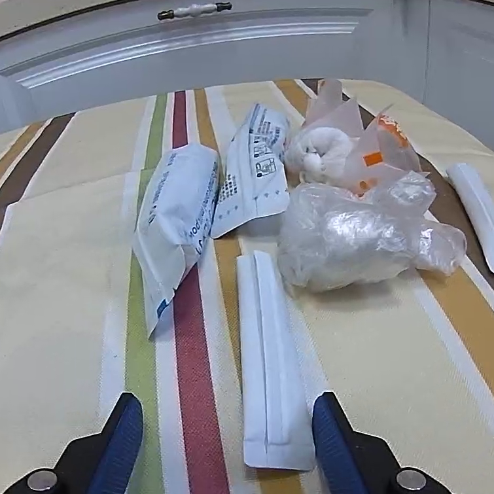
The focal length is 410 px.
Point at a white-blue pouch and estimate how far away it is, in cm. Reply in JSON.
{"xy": [178, 221], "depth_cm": 15.9}
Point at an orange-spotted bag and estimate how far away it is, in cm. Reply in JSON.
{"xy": [358, 148], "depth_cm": 17.5}
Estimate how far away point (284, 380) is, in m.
0.130
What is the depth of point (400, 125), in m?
0.286
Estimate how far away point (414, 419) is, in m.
0.119
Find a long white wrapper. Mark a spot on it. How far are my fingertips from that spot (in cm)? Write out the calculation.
Where the fingertips would meet: pixel (228, 408), depth ~ 13.1 cm
Long white wrapper: pixel (269, 364), depth ~ 13.4 cm
Forward = object depth - fingertip depth = 13.4 - 13.1 = 0.3 cm
Right of the fingertips ~ 1.4 cm
Down from the fingertips ~ -1.4 cm
Total distance = sqrt(forward**2 + right**2 + down**2) = sqrt(0.3**2 + 1.4**2 + (-1.4)**2) = 2.0 cm
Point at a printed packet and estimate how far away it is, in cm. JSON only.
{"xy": [258, 168], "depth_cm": 19.2}
